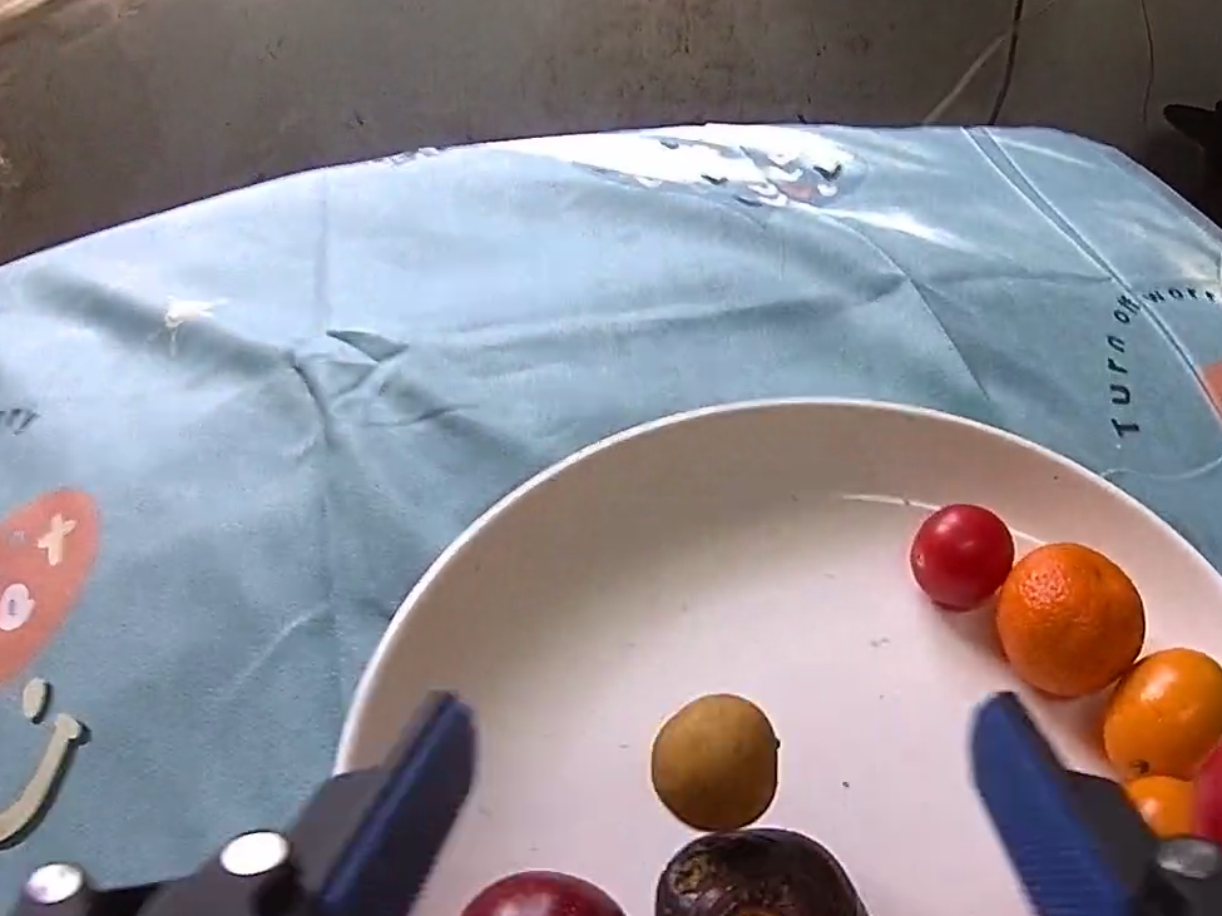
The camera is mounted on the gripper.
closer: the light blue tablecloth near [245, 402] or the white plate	the white plate
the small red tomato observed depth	21 cm
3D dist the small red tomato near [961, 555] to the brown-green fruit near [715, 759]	10 cm
